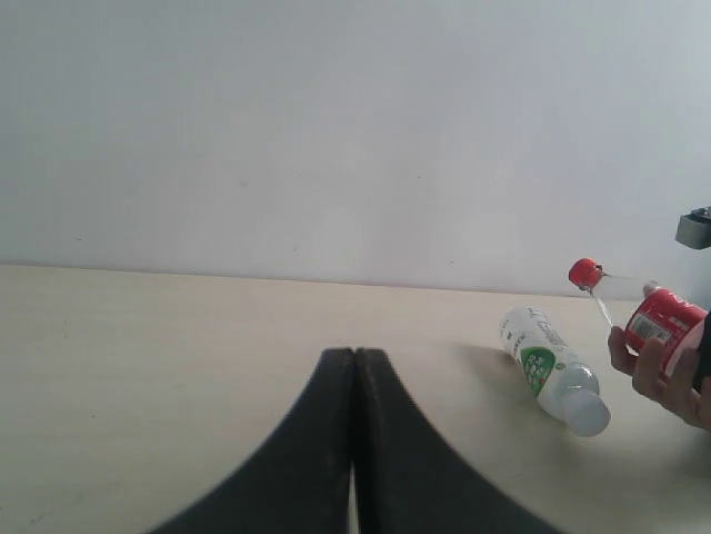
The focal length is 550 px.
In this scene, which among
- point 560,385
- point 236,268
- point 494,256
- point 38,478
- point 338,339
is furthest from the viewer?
point 494,256

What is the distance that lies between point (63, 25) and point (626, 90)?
695 mm

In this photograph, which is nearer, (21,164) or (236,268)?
(21,164)

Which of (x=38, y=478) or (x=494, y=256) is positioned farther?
(x=494, y=256)

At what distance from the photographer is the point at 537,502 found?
1.458 feet

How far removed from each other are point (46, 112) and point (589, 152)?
0.693m

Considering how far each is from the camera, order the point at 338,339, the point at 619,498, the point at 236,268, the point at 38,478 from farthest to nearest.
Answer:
the point at 236,268 > the point at 338,339 > the point at 619,498 > the point at 38,478

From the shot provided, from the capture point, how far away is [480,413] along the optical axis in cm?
54.5

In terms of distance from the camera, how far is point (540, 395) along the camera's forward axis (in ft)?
1.833

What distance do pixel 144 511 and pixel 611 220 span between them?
0.756 metres

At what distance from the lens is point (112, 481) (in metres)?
0.380

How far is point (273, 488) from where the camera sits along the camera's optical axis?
6.7 cm

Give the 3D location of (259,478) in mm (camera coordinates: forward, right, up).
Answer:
(69, -12, -30)

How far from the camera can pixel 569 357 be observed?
56.4 centimetres

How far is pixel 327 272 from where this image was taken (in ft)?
2.501

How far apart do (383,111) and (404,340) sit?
0.283 meters

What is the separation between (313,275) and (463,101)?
30.5 centimetres

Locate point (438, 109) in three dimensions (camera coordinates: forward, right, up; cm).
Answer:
(69.9, 10.8, 16.9)

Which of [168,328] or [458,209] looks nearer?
[168,328]

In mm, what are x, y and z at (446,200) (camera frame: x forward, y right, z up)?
(761, 129, 58)

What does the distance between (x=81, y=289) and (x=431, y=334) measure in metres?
0.412

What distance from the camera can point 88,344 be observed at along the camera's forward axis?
525 mm

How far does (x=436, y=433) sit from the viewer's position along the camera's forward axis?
82mm
